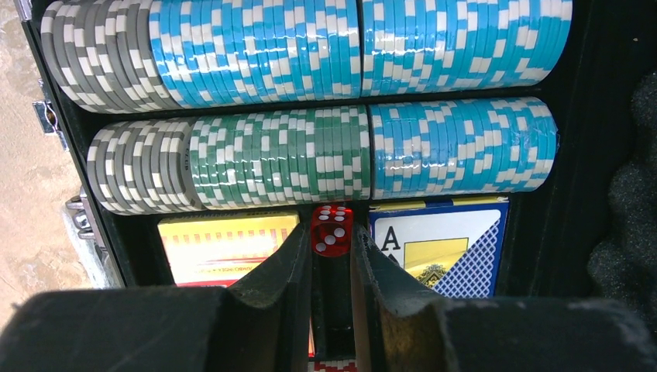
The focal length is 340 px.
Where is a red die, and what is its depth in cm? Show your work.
Position in the image: (331, 222)
Opposite edges: (331, 205), (331, 256)
Size in the image = 256 - 205 = 51 px
Actual size ≈ 2.2 cm
Distance = focal length · actual size / size in the image = 340 · 2.2 / 51 = 14.7 cm
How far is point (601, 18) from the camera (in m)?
0.113
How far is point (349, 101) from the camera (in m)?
0.137
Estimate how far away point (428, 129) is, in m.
0.124
